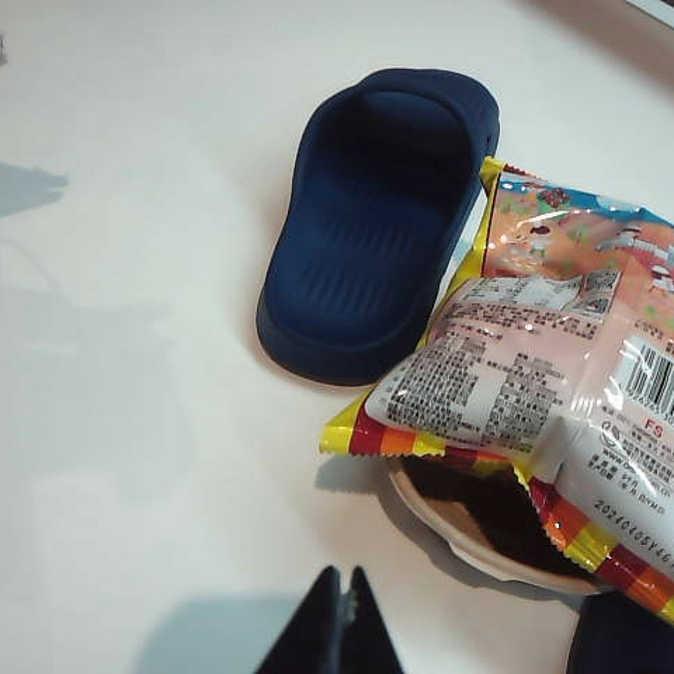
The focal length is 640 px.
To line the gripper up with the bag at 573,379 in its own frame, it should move 65 millimeters to the right and 42 millimeters down.
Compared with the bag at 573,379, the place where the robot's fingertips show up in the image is lower.
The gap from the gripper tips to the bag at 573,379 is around 136 millimeters.
